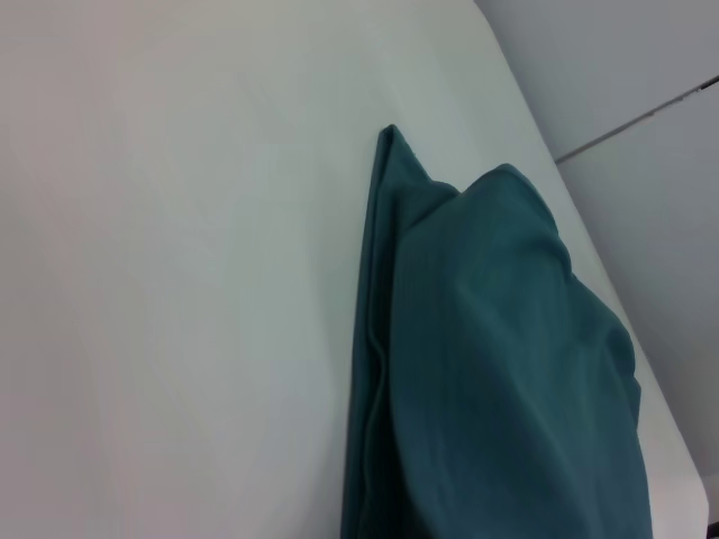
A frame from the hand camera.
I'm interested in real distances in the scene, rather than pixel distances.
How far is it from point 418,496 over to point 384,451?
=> 0.025 meters
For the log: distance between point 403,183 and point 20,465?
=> 0.256 meters
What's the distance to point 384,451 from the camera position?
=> 0.257 meters
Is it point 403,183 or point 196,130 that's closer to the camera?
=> point 196,130
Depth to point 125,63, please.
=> 0.234 meters
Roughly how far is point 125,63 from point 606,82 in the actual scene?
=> 0.636 meters
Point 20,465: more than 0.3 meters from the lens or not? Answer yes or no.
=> no
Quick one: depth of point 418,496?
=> 0.236 meters
